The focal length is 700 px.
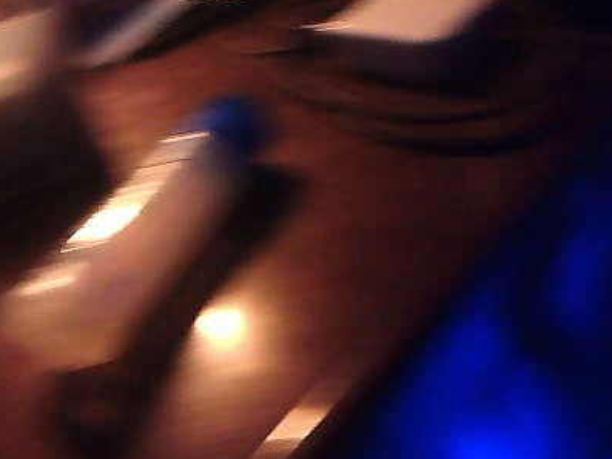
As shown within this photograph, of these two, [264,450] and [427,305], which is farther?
[427,305]

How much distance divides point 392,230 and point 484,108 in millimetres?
110

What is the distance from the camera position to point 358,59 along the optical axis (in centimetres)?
42.3

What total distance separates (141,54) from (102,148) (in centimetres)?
13.7

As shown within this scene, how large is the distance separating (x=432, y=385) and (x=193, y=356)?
0.09m

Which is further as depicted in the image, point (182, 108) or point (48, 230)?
point (182, 108)

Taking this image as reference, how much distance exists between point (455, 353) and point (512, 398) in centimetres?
4.9

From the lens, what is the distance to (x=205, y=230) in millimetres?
318

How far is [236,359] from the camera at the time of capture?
0.858ft

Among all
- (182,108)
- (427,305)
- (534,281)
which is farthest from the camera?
(182,108)

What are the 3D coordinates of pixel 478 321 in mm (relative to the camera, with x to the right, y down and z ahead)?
(71, 38, 283)

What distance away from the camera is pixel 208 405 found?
0.25m

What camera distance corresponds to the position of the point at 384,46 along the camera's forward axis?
1.330 ft

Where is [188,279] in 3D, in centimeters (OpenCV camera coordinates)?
(-5.0, 2.2, 30.6)

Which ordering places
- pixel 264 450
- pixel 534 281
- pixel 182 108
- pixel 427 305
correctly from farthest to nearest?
1. pixel 182 108
2. pixel 534 281
3. pixel 427 305
4. pixel 264 450

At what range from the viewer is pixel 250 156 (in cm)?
34.8

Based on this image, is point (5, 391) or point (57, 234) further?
point (57, 234)

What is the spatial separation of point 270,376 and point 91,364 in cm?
6.9

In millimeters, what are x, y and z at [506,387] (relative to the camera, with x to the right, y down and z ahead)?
(86, 68, 296)

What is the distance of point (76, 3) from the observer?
1.775 feet

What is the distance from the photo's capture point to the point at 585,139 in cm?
33.8

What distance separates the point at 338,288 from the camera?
28.4cm

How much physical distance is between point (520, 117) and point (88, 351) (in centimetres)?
23.9
